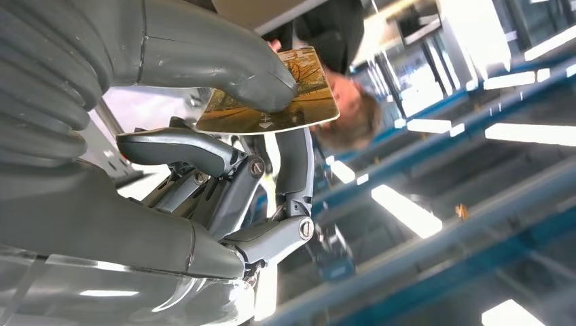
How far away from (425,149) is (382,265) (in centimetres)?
233.3

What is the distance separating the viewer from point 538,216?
7.686ft

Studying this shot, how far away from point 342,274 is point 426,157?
2685 millimetres

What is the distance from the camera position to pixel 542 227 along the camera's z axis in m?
2.279

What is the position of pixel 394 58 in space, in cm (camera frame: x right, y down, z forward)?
(181.2, -181.4, 489.6)

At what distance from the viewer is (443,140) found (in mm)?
4169

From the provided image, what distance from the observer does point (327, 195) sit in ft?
14.262

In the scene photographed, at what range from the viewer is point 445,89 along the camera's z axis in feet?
16.444

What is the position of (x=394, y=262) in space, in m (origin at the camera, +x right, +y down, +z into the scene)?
(0.904, 0.802, 2.444)

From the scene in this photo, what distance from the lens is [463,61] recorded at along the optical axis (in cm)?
486.0

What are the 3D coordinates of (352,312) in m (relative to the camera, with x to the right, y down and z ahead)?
(0.549, 1.224, 2.454)

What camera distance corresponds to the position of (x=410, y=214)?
2.892m

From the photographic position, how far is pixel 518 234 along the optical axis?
2.325 m

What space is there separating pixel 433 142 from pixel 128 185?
4.013 m

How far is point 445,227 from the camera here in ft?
8.054
